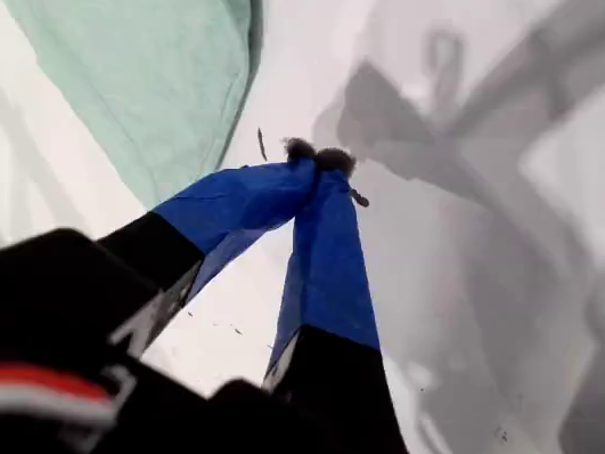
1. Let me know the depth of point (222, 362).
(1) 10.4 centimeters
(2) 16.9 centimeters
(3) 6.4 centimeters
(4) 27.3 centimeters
(4) 27.3 centimeters
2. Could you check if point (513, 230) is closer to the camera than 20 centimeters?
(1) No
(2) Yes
(2) Yes
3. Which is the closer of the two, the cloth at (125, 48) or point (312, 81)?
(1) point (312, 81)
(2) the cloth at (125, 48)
(1) point (312, 81)
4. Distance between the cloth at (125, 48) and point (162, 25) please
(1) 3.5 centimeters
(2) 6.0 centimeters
(1) 3.5 centimeters
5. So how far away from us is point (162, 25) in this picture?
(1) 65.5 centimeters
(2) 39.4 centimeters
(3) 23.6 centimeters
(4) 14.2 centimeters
(3) 23.6 centimeters
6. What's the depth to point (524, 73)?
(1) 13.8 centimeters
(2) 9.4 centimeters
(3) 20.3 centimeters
(1) 13.8 centimeters
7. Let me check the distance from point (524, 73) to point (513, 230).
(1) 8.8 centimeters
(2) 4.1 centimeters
(2) 4.1 centimeters
